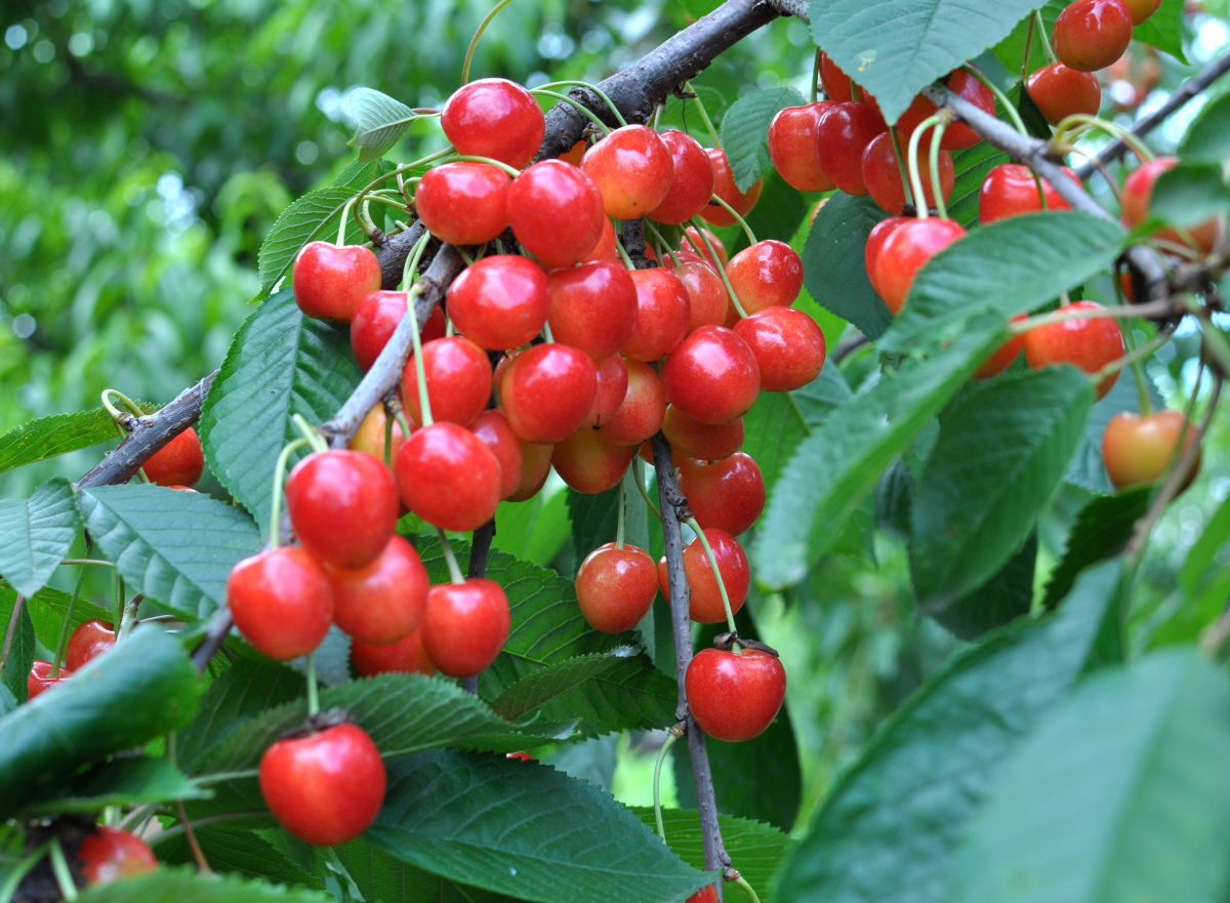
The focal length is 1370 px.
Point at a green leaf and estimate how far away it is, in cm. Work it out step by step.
Pixel: (861, 450)
Edges: (755, 571), (989, 313)
Size in the image = sqrt((989 - 755)**2 + (571 - 313)**2) = 348 px
Physical size ~ 5.5 cm
Depth = focal length * physical size / size in the image = 1370 * 5.5 / 348 = 21.7 cm
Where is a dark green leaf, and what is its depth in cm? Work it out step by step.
Pixel: (170, 542)
Edges: (78, 503), (230, 569)
Size in the image = sqrt((230 - 78)**2 + (569 - 503)**2) = 166 px
Physical size ~ 3.4 cm
Depth = focal length * physical size / size in the image = 1370 * 3.4 / 166 = 28.1 cm
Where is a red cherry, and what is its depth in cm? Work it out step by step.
Pixel: (324, 784)
Edges: (260, 792), (383, 776)
Size in the image = sqrt((383 - 260)**2 + (792 - 776)**2) = 124 px
Physical size ~ 2.0 cm
Depth = focal length * physical size / size in the image = 1370 * 2.0 / 124 = 22.1 cm
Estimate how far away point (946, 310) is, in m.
0.223
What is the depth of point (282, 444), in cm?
28.6
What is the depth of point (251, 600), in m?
0.219
